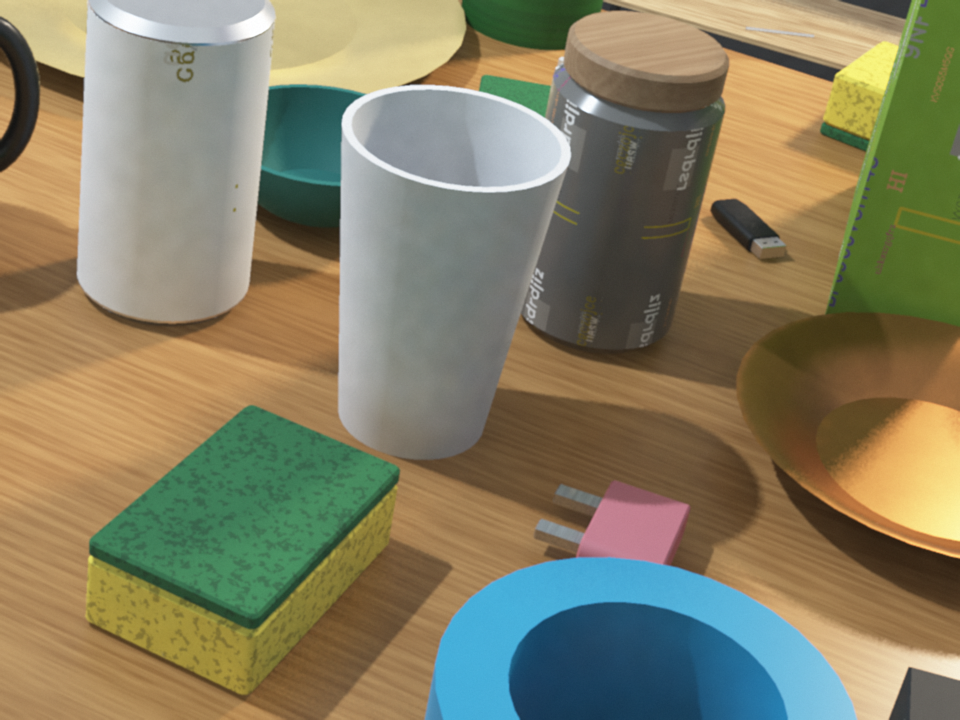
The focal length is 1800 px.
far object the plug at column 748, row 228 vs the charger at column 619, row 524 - the plug
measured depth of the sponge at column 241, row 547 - 531 mm
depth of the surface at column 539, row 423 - 666 mm
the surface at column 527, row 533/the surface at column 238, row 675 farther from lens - the surface at column 527, row 533
